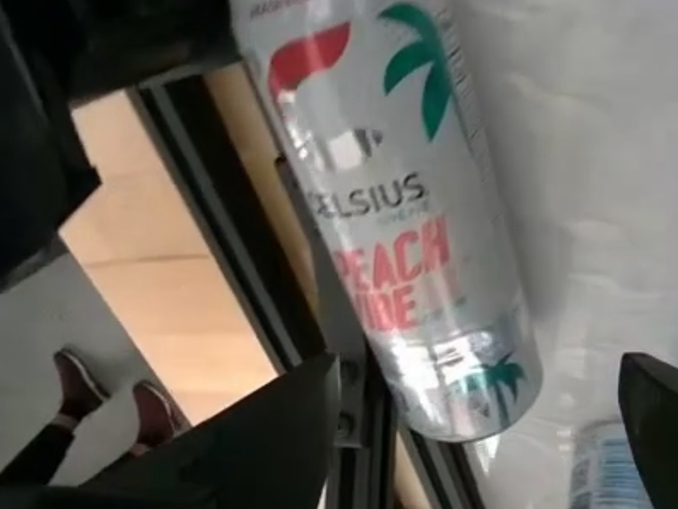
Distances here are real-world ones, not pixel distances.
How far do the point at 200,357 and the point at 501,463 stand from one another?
0.610 feet

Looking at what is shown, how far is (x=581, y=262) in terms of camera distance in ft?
0.650

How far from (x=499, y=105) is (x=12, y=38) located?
136 mm

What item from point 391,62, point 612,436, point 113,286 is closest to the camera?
point 391,62

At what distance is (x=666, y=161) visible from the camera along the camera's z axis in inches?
6.49

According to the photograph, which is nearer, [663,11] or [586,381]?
[663,11]

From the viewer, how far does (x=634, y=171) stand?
0.172 meters

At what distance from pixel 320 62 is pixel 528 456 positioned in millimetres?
229

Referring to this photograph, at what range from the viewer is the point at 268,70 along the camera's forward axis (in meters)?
0.144

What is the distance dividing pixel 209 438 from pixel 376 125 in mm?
94

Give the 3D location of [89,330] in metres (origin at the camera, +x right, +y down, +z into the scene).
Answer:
(-0.649, 0.204, 1.566)

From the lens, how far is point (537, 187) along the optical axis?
0.190m

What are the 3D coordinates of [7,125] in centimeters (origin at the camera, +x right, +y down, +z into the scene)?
(-5.1, -2.0, 9.6)

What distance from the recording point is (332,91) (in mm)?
140

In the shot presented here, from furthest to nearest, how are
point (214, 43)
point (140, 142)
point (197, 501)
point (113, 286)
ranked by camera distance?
1. point (113, 286)
2. point (140, 142)
3. point (214, 43)
4. point (197, 501)

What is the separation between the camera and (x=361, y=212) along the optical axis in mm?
152

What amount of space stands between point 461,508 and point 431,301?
19.2cm

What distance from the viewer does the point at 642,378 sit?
86 millimetres

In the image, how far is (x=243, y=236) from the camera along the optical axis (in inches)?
9.57

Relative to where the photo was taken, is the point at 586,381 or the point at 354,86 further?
the point at 586,381

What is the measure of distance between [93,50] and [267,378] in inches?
8.96

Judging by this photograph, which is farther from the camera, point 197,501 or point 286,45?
point 286,45

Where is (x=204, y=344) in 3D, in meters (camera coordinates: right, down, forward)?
(-0.077, 0.053, 0.335)
